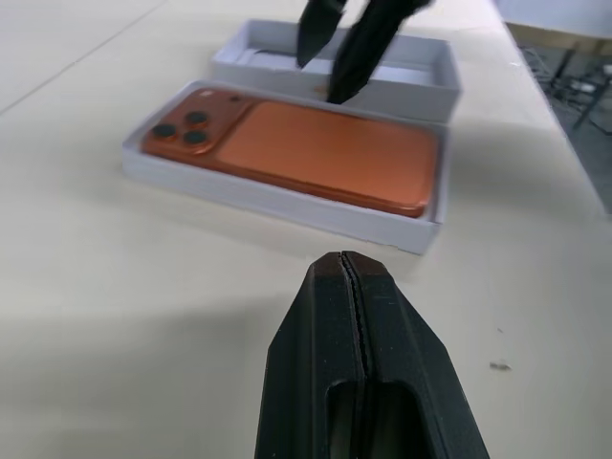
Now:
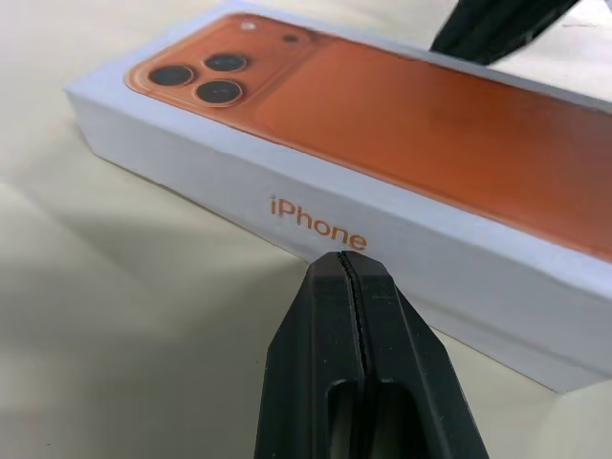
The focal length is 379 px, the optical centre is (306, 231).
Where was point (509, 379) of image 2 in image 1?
[400, 220]
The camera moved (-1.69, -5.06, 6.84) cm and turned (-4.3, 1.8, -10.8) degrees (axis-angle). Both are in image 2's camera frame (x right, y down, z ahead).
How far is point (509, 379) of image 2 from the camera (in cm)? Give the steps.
Match in image 1: (400, 220)
Lens distortion: small
With the camera's turn undone = (400, 220) rotated by (4.3, -1.8, 10.8) degrees = (391, 208)
Shift in y = 208 − 379 = -171 px
Pixels from centre = 208 − 231 = -23 px
Depth = (focal length × move down − pixels from centre × move ahead) ÷ shift = (379 × (-5.06) − (-23) × 6.84) ÷ (-171) = (-1917.74 − (-157.32)) ÷ (-171) = -1760.42 ÷ (-171) = 10.3 cm
